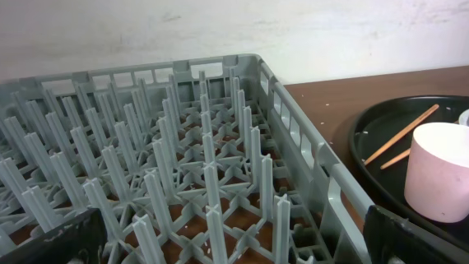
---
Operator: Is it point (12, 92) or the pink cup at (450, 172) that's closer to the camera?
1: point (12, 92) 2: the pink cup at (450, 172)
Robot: 2: the pink cup at (450, 172)
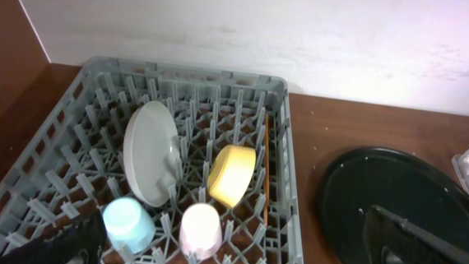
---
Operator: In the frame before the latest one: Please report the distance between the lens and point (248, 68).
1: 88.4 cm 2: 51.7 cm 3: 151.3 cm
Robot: 2: 51.7 cm
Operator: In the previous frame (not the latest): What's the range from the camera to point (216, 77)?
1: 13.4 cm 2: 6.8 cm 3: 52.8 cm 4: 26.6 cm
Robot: 3: 52.8 cm
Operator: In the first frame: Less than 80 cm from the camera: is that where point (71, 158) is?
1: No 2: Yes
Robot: 2: Yes
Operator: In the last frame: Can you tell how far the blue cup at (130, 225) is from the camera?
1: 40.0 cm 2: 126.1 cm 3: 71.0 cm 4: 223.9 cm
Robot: 1: 40.0 cm
